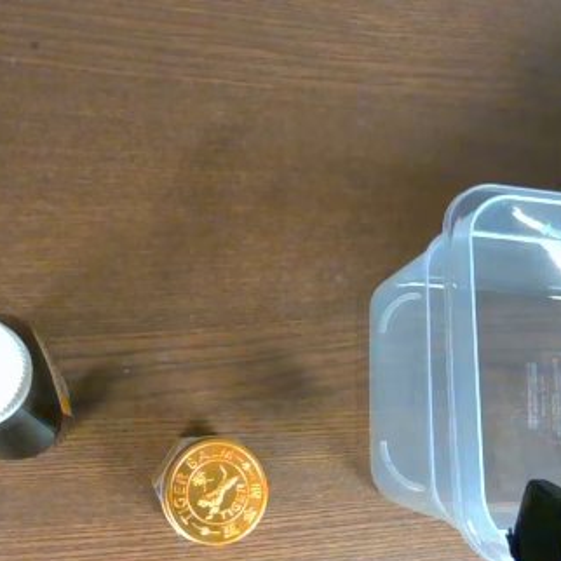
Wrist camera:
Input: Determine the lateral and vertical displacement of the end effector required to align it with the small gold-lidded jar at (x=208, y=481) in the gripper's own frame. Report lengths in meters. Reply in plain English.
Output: In the gripper's own frame, pointing the fingers straight at the small gold-lidded jar at (x=208, y=481) calls for a shift of 0.014m left and 0.076m down.
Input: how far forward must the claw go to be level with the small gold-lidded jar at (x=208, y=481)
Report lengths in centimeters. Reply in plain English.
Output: The approach-axis offset between the TCP and the small gold-lidded jar at (x=208, y=481) is 9.1cm.
